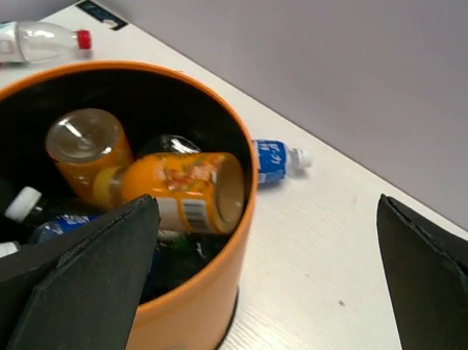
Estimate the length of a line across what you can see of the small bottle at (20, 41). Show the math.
True span ≈ 6.1 cm
Endpoints: (20, 22), (20, 61)
Apparent span = 61 − 22 = 39 px
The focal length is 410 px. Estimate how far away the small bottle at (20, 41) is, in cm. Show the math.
Depth = focal length × true span / apparent span = 410 × 6.1 / 39 = 64.1 cm
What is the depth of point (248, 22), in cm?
61.7
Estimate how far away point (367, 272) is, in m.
0.56
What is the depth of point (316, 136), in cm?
68.6
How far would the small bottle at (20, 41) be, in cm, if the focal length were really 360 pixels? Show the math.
Depth = focal length × true span / apparent span = 360 × 6.1 / 39 = 56.3 cm
